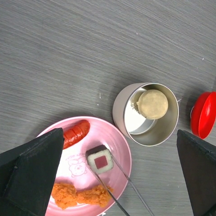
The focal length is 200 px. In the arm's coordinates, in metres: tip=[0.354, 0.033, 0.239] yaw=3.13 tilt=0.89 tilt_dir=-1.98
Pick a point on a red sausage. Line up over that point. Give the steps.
Red sausage: at (76, 133)
Going straight down, the gripper lands at: (69, 110)
Error right in the image: about 0.006 m
Error up in the image: about -0.037 m
Image right, in the arm's axes = (cos(yaw), sin(yaw)) = (cos(3.13), sin(3.13)) = (-1.000, 0.012)
Image up, in the arm's axes = (-sin(yaw), cos(yaw)) = (-0.012, -1.000)
Move = error right * image right + error up * image up = 0.006 * (-1.000, 0.012) + (-0.037) * (-0.012, -1.000) = (-0.006, 0.037) m
New position = tip + move = (0.354, 0.033) + (-0.006, 0.037) = (0.348, 0.070) m
Distance to move = sqrt((-0.006)^2 + 0.037^2) = 0.037 m
Lined up before moving (within 0.02 m)? 0.037 >= 0.02, so no
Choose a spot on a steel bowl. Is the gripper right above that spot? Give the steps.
Steel bowl: at (121, 112)
Going straight down, the gripper lands at: (69, 110)
Error right in the image: about 0.079 m
Error up in the image: about -0.003 m
Image right, in the arm's axes = (cos(yaw), sin(yaw)) = (cos(3.13), sin(3.13)) = (-1.000, 0.012)
Image up, in the arm's axes = (-sin(yaw), cos(yaw)) = (-0.012, -1.000)
Move = error right * image right + error up * image up = 0.079 * (-1.000, 0.012) + (-0.003) * (-0.012, -1.000) = (-0.079, 0.004) m
New position = tip + move = (0.354, 0.033) + (-0.079, 0.004) = (0.275, 0.037) m
Distance to move = sqrt((-0.079)^2 + 0.004^2) = 0.079 m
Lined up (within 0.02 m)? 0.079 >= 0.02, so no
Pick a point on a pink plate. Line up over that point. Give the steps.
Pink plate: at (119, 146)
Going straight down, the gripper lands at: (69, 110)
Error right in the image: about 0.093 m
Error up in the image: about -0.073 m
Image right, in the arm's axes = (cos(yaw), sin(yaw)) = (cos(3.13), sin(3.13)) = (-1.000, 0.012)
Image up, in the arm's axes = (-sin(yaw), cos(yaw)) = (-0.012, -1.000)
Move = error right * image right + error up * image up = 0.093 * (-1.000, 0.012) + (-0.073) * (-0.012, -1.000) = (-0.092, 0.074) m
New position = tip + move = (0.354, 0.033) + (-0.092, 0.074) = (0.262, 0.107) m
Distance to move = sqrt((-0.092)^2 + 0.074^2) = 0.118 m
Lined up before moving (within 0.02 m)? 0.118 >= 0.02, so no
